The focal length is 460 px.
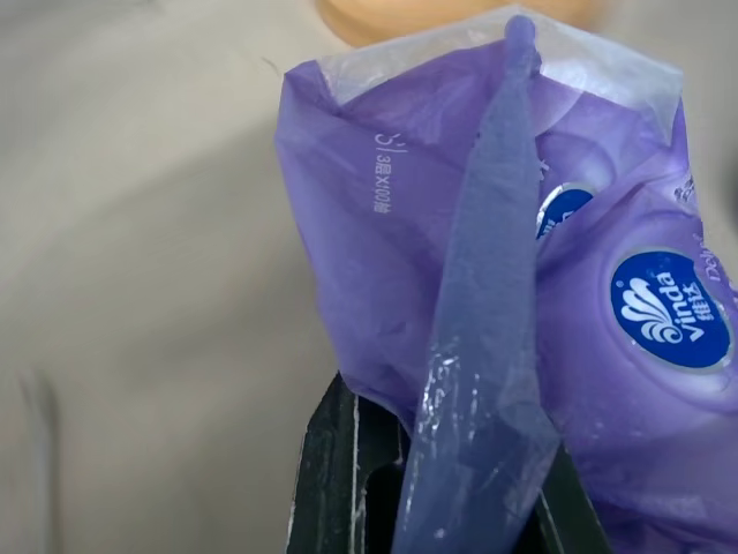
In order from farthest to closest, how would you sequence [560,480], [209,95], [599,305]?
[209,95], [599,305], [560,480]

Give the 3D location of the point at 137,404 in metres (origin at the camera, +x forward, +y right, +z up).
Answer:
(0.109, -0.054, -0.031)

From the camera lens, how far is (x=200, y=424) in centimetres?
10.5

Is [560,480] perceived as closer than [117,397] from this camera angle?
Yes

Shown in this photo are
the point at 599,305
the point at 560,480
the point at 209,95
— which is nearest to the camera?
the point at 560,480

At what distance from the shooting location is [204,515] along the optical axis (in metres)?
0.10

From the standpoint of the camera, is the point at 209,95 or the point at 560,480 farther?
the point at 209,95

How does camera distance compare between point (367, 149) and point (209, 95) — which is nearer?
point (367, 149)

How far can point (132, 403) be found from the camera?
10.9cm

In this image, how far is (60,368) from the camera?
11.4 cm

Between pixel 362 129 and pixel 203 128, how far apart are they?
77 mm

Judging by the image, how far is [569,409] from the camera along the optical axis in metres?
0.08

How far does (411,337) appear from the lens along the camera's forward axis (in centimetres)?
6.5

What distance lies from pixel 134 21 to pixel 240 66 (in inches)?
2.09

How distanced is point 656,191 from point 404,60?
2.60 inches

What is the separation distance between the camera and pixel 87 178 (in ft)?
0.47

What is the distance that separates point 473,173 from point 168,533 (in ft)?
0.31

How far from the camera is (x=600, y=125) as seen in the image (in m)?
0.11

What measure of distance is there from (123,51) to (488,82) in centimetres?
14.6

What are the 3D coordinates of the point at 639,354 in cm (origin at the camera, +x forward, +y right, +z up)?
(8.2, 5.0, -1.4)

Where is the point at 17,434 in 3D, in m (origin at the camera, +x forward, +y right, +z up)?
(0.106, -0.081, -0.037)

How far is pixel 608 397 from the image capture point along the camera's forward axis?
0.264 ft
